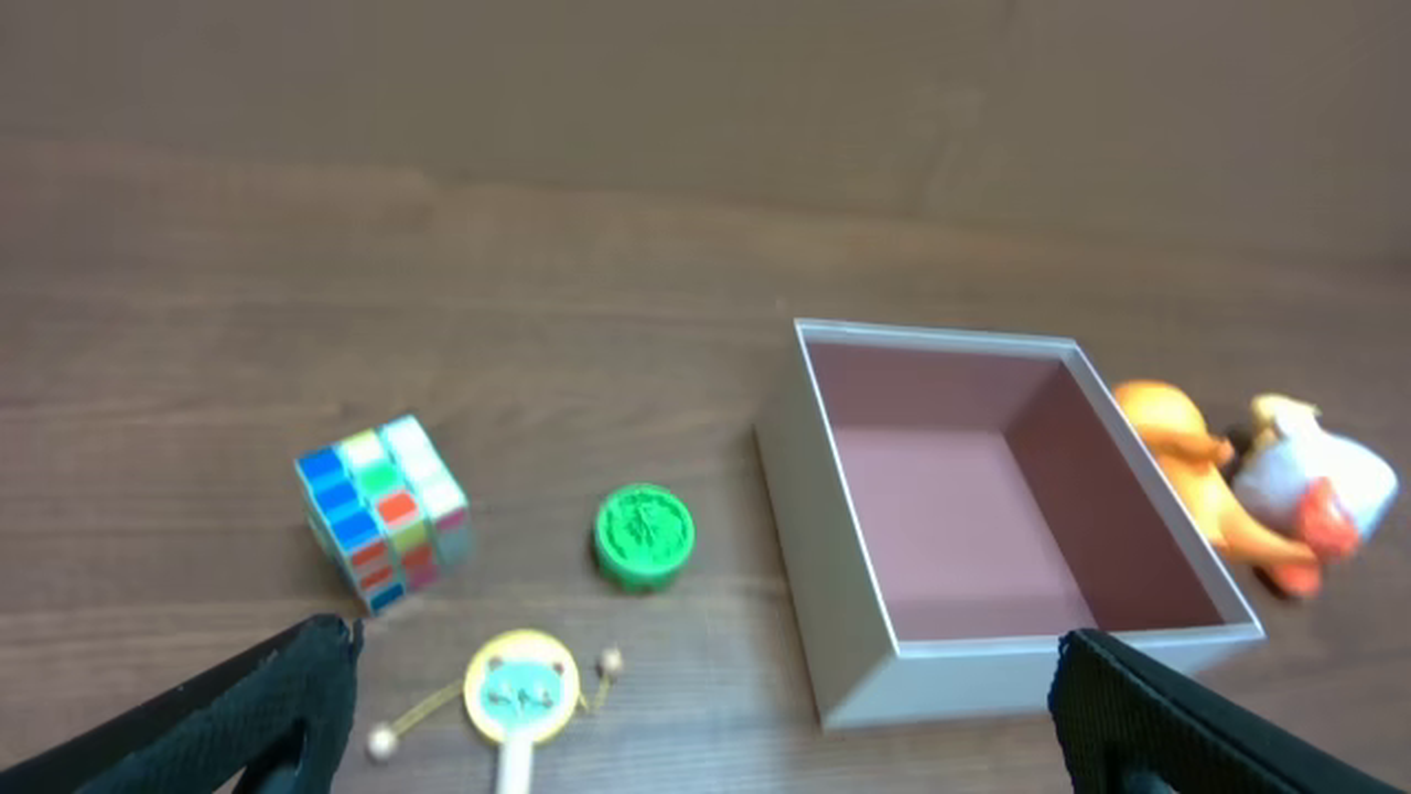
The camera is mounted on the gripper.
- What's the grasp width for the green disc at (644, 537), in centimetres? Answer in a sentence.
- In reality, the green disc at (644, 537) is 5.1 centimetres wide.
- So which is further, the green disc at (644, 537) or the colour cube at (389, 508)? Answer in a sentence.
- Of the green disc at (644, 537) and the colour cube at (389, 508), the one sitting further away is the green disc.
